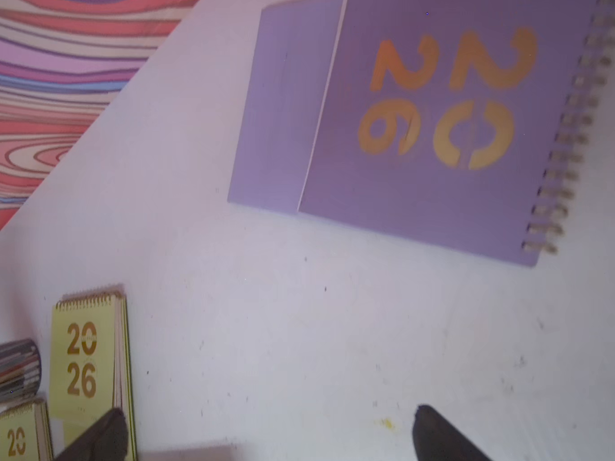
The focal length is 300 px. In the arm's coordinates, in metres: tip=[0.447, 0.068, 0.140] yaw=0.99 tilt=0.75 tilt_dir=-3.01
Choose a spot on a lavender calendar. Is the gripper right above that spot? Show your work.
Lavender calendar: at (438, 123)
Spot straight below the gripper: (371, 347)
Gap right in the picture: about 0.044 m
Gap up in the picture: about 0.128 m
Picture right, in the arm's axes = (cos(yaw), sin(yaw)) = (cos(0.99), sin(0.99)) = (0.549, 0.836)
Picture up, in the arm's axes = (-sin(yaw), cos(yaw)) = (-0.836, 0.549)
Move = gap right * picture right + gap up * picture up = 0.044 * (0.549, 0.836) + 0.128 * (-0.836, 0.549) = (-0.083, 0.107) m
Target = tip + move = (0.447, 0.068) + (-0.083, 0.107) = (0.364, 0.175) m
Distance to move = sqrt((-0.083)^2 + 0.107^2) = 0.135 m
Lined up (within 0.02 m)? 0.135 >= 0.02, so no
